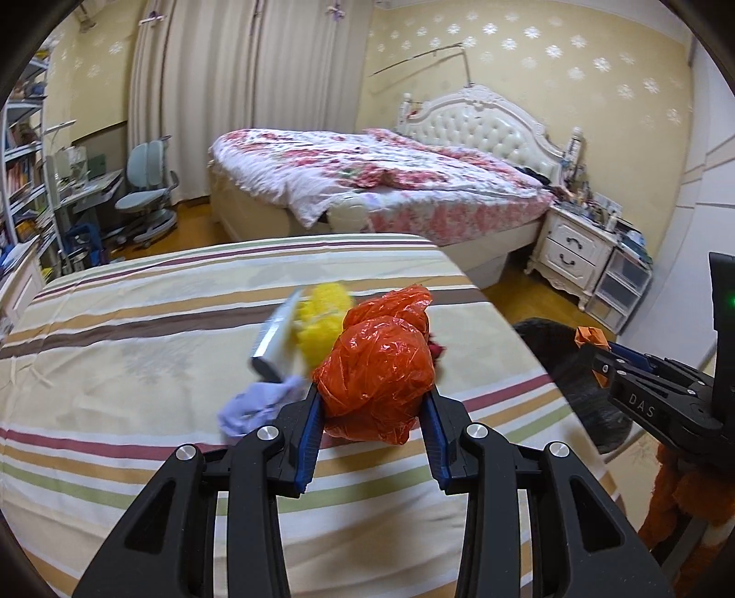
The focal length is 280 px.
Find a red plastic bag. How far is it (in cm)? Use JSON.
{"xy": [373, 381], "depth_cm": 9.3}
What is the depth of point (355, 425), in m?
0.10
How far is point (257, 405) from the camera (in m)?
0.17
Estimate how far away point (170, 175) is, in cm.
163.9
